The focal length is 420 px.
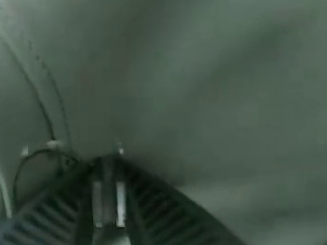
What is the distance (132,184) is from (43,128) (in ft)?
0.093

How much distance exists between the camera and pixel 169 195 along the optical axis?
4.33 inches

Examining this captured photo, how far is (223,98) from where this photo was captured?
0.379 feet

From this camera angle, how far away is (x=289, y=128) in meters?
0.119

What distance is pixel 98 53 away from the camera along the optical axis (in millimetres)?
108

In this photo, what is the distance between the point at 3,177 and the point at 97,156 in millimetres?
26

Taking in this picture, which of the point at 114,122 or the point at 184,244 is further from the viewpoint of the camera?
the point at 114,122

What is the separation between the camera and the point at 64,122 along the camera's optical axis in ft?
0.372

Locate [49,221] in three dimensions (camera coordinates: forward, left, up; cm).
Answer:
(9.9, 2.7, -2.3)

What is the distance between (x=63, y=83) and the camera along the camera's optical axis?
10.9cm

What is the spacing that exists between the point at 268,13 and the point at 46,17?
56 millimetres

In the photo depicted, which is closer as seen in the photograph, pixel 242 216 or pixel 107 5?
pixel 107 5

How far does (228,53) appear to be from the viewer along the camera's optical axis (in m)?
0.111

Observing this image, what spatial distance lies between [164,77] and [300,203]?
0.055 m

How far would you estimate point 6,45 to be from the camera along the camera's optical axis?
105 mm

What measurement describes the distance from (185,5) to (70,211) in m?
0.059

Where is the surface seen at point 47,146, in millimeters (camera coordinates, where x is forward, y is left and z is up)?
(113, 31, -7)

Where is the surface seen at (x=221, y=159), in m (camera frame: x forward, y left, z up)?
(0.122, -0.017, -0.011)

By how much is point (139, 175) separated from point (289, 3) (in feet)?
0.196

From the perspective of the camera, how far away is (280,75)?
11.4cm
